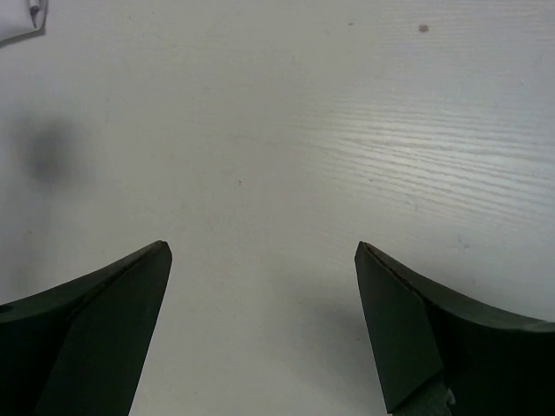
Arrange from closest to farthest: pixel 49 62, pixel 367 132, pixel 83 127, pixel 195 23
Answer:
pixel 367 132, pixel 195 23, pixel 83 127, pixel 49 62

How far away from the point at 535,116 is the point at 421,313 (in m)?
0.20

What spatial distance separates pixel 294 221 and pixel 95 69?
326mm

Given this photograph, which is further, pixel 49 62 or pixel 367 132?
pixel 49 62

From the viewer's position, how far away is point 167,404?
0.34 meters

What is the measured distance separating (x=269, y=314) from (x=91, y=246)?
249 millimetres

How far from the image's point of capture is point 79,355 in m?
0.08

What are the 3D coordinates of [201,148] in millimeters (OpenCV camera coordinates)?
(-73, -57, 336)

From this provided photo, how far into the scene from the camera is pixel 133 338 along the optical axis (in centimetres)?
11.2

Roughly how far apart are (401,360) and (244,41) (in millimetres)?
302

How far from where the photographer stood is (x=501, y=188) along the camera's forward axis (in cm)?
21.9

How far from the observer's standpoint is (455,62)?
9.24 inches

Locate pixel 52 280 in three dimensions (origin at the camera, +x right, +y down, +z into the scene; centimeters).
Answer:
(-29.4, 9.5, 44.6)

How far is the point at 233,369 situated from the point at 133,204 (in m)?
0.20

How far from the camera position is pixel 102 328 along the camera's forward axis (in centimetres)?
9.2

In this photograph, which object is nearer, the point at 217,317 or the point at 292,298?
the point at 292,298

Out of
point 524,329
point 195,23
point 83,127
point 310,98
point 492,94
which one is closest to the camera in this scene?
point 524,329

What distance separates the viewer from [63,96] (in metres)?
0.45

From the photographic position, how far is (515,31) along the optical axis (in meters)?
0.22

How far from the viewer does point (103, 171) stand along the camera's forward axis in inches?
15.95

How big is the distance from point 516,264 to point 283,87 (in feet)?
0.71

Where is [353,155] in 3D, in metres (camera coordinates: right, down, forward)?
(0.058, -0.041, 0.265)

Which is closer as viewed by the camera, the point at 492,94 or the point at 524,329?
the point at 524,329
